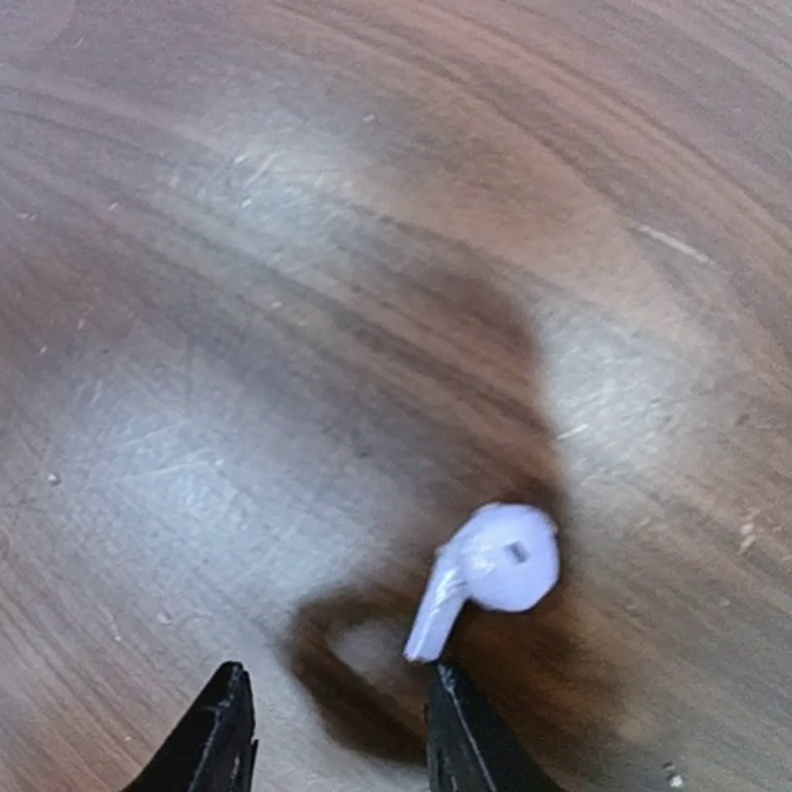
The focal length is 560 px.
Question: Compute the depth of the earbud in camera coordinates.
A: 6 inches B: 3 inches
Answer: B

Question: Do the fingers need to come up or go down in the wrist cam's view to aim at the earbud?
A: down B: up
Answer: B

Question: Relative to the gripper, is the earbud on the left?
A: No B: Yes
Answer: A

